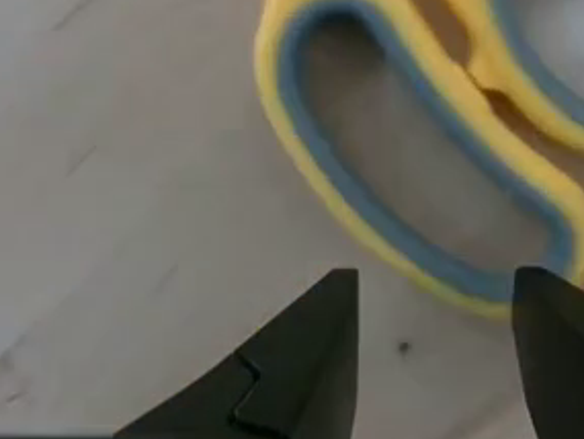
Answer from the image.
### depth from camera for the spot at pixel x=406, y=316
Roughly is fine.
13 cm

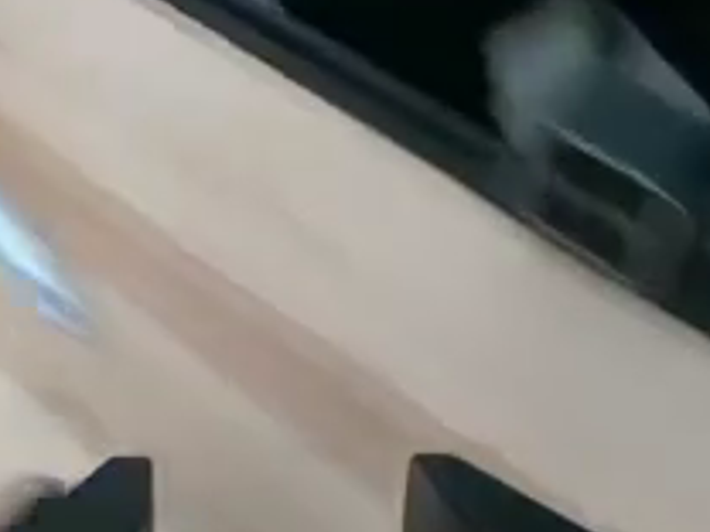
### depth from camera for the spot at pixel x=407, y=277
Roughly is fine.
35 cm

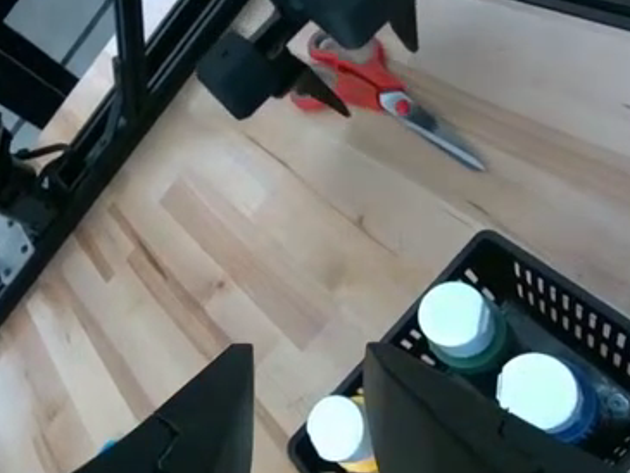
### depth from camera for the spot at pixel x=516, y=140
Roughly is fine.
36 cm

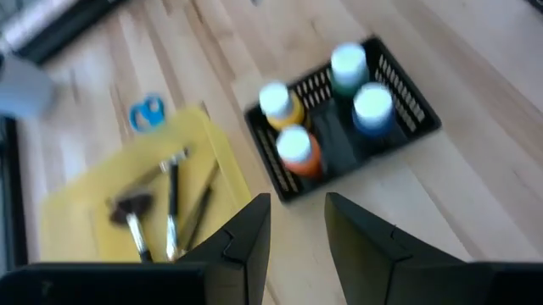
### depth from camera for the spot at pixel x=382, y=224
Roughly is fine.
8 cm

